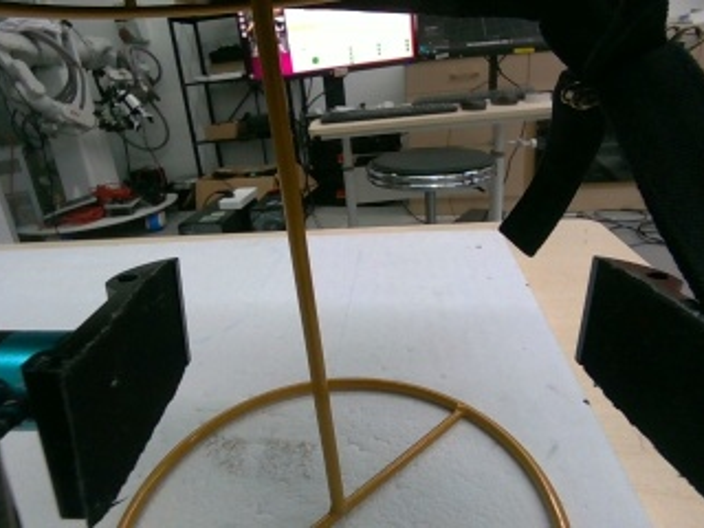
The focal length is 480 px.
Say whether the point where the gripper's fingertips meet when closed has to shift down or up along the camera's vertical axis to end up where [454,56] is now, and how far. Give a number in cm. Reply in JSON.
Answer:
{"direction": "up", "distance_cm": 77.4}

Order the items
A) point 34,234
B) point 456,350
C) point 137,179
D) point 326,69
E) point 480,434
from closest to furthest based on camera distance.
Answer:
point 480,434
point 456,350
point 326,69
point 34,234
point 137,179

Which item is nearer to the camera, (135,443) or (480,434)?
(135,443)

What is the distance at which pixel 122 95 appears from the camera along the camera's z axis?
2876mm

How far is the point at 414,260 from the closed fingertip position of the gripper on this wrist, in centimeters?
29.0

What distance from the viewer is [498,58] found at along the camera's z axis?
1.828 m

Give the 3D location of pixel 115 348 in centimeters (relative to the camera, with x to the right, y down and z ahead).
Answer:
(-3.6, 1.3, 7.0)

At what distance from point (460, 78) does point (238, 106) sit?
5.483ft

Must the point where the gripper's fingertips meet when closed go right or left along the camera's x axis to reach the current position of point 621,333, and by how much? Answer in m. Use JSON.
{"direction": "right", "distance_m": 0.045}

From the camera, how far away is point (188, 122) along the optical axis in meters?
3.131

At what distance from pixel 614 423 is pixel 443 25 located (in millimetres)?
1802

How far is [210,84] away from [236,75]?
40.6 cm

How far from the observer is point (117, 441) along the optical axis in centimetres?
7.0

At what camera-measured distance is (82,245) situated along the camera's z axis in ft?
1.716

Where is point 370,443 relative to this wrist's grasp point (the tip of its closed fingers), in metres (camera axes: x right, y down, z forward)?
(0.004, 0.072, 0.097)

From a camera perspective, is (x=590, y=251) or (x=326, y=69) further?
(x=326, y=69)

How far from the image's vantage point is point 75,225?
269.9 centimetres

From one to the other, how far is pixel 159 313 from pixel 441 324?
23.4cm

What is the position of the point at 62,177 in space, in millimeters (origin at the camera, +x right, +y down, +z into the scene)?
(-1794, -539, 2875)

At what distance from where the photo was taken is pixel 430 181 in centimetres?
111.5

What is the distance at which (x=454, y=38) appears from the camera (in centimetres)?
174.6

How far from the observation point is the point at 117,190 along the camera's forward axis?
2904mm

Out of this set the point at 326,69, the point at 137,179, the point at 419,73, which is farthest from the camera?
the point at 137,179

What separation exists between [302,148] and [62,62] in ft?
4.782

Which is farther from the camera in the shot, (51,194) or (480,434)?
(51,194)

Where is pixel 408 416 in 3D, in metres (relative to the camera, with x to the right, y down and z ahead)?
(0.026, 0.071, 0.223)

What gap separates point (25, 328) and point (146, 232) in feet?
9.075
